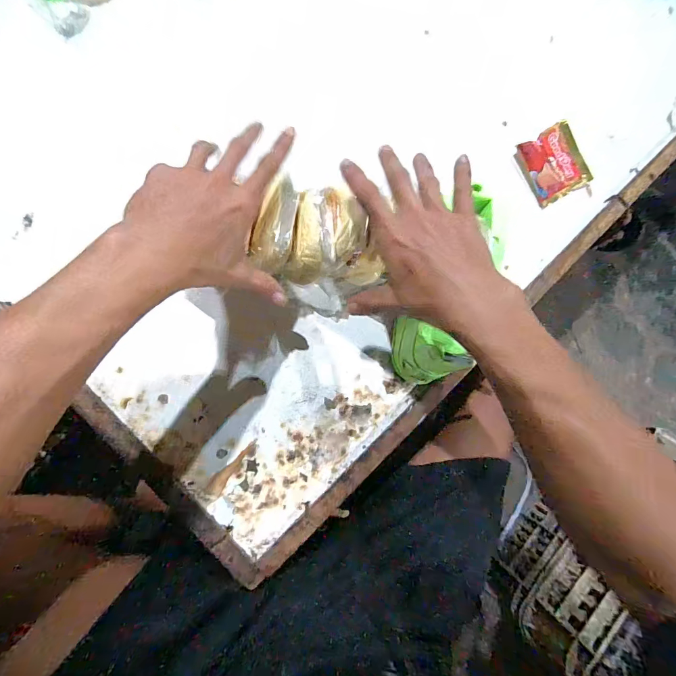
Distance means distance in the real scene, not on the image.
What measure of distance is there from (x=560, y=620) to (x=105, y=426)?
0.437 meters

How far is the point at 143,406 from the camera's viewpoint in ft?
1.309

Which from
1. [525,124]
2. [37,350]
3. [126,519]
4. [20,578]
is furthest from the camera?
[525,124]

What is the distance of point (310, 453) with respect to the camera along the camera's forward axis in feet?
1.401

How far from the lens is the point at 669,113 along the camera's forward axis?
1.721 feet

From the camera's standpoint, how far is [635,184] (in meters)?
0.503

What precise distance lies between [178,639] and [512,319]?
1.289 ft

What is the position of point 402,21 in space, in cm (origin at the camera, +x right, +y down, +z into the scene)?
(8.0, -39.4, 47.4)

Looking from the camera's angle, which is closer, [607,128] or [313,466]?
[313,466]

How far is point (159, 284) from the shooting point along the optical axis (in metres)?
0.251

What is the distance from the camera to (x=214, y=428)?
16.21 inches

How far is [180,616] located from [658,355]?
102.5 centimetres

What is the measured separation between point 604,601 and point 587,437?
0.144 meters

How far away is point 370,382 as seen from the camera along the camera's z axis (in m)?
0.444

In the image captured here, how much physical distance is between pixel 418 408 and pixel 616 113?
485mm

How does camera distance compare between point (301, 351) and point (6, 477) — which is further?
point (301, 351)

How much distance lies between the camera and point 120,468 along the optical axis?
372mm

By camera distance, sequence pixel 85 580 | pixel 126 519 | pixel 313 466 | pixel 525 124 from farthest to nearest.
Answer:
pixel 525 124 → pixel 313 466 → pixel 126 519 → pixel 85 580

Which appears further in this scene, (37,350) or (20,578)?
(20,578)

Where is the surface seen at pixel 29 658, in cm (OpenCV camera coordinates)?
(-22.0, 22.9, 27.2)

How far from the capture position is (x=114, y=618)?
32.2 cm

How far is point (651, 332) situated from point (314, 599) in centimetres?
89.9

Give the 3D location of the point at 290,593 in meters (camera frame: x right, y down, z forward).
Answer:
(-0.050, 0.266, 0.397)
